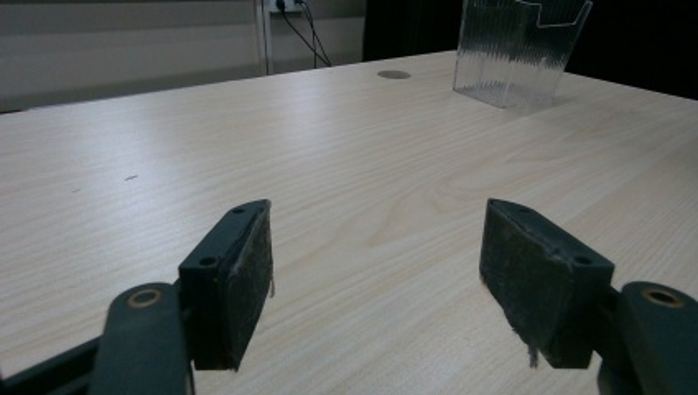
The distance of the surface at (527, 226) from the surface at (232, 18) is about 1.508 meters.
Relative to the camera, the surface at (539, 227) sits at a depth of 0.080 meters.
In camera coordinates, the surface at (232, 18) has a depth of 1.339 meters.
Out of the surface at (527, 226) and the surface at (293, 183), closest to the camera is the surface at (527, 226).
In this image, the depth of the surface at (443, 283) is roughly 0.173 meters.
